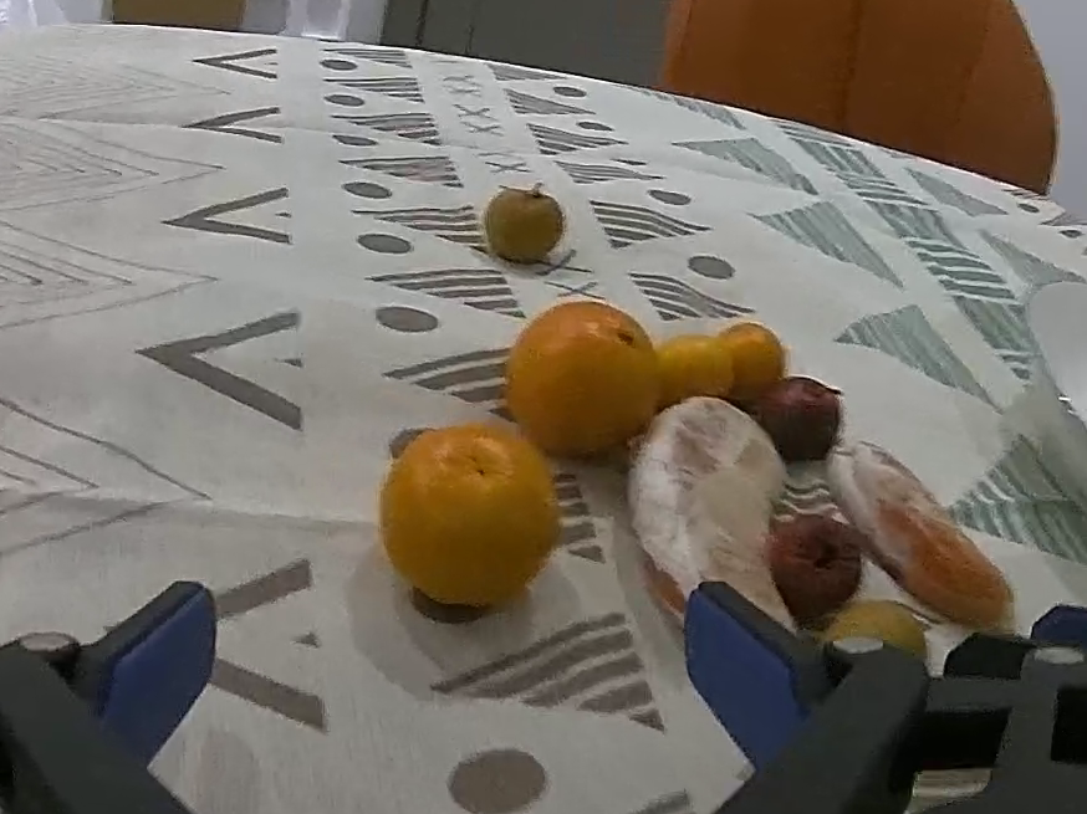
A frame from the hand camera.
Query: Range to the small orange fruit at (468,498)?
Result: about 182 mm
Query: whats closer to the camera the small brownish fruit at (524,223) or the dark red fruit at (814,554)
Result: the dark red fruit
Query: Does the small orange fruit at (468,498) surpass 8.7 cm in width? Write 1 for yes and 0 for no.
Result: 0
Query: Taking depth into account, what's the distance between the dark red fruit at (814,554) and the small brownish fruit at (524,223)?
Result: about 153 mm
